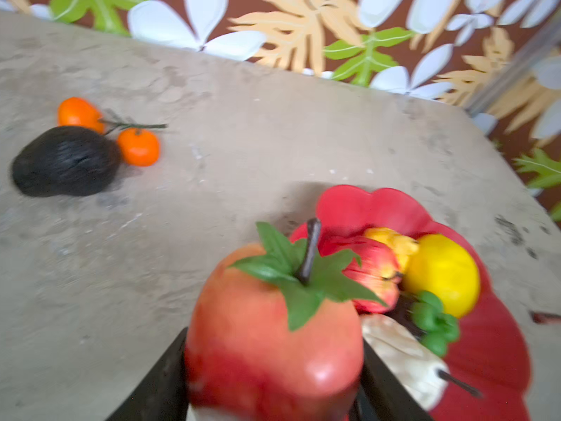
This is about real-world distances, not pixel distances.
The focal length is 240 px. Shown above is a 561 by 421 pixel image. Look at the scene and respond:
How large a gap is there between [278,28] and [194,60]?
168mm

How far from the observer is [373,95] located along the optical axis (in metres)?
0.524

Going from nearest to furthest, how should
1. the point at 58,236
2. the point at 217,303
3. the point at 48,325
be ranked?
the point at 217,303 < the point at 48,325 < the point at 58,236

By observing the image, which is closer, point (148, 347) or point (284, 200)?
point (148, 347)

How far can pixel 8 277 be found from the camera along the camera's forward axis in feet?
0.572

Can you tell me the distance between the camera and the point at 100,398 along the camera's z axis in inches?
6.36

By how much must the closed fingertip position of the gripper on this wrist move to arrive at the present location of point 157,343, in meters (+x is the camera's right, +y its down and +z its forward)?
(-0.095, 0.051, 0.093)

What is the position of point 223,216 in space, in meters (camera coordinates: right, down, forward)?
(-0.064, 0.007, 0.261)

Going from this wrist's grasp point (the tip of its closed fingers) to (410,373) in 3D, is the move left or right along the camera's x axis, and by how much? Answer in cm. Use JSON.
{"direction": "right", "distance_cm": 9.1}

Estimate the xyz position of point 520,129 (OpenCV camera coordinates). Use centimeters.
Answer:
(58.9, -18.6, 61.0)

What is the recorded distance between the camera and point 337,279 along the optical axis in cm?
7.6

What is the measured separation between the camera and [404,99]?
564 millimetres

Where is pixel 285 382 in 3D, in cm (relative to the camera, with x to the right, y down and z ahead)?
(0.1, 4.2, 6.2)

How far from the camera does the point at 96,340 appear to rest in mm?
175

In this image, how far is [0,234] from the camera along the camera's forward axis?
185 mm

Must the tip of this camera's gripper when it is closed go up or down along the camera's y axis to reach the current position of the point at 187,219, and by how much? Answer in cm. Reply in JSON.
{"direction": "up", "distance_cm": 4.1}

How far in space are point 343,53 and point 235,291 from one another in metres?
0.558

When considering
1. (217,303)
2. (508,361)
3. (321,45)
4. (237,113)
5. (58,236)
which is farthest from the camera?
(321,45)

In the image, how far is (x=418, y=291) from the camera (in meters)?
0.234

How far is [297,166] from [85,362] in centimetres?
28.9

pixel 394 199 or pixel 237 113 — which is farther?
pixel 237 113

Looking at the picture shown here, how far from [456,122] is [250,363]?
0.719 metres

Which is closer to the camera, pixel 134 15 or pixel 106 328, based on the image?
pixel 106 328

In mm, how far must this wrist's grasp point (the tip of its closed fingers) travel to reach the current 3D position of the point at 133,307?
156

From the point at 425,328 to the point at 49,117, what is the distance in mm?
429

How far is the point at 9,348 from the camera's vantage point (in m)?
0.157

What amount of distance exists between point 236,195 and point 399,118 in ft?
1.352
